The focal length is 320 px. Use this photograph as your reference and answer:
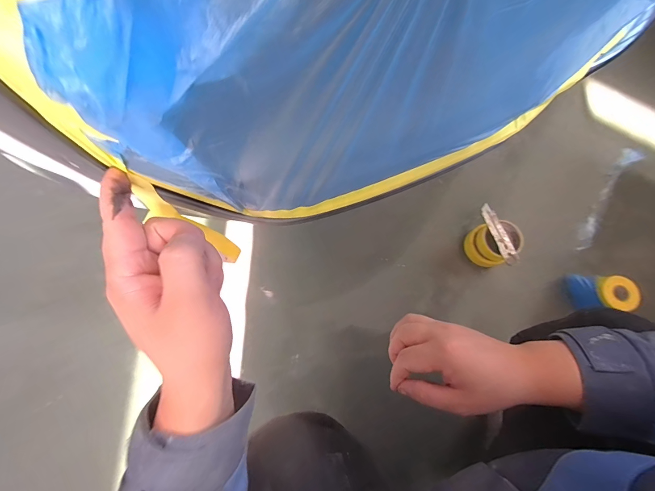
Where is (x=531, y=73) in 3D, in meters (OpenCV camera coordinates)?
(0.154, -0.130, 0.240)

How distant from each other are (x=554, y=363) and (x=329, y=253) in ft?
1.84

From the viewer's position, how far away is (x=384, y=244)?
0.78 meters

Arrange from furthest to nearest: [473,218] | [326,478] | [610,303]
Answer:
[473,218], [610,303], [326,478]

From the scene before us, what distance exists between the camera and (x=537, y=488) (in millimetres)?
264

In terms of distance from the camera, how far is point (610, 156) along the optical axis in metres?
0.80

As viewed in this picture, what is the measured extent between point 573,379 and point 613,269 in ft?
2.20

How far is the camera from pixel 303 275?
2.635 ft

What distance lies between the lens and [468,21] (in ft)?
0.50

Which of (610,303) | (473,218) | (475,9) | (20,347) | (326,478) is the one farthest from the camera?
(20,347)

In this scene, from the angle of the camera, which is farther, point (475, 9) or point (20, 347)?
point (20, 347)

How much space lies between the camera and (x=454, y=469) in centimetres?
58.8

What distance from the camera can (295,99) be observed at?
0.17 metres

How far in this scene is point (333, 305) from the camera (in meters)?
0.81

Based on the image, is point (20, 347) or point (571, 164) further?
point (20, 347)

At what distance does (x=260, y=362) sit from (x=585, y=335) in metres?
0.55

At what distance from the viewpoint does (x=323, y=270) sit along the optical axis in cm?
80.8

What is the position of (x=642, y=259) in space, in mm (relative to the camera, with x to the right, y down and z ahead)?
(748, 33, 755)

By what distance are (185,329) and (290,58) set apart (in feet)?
0.51

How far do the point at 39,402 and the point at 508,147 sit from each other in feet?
4.78

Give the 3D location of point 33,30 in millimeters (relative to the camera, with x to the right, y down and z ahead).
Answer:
(-90, -66, 97)

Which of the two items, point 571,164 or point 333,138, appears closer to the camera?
point 333,138

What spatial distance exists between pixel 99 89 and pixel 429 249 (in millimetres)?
711
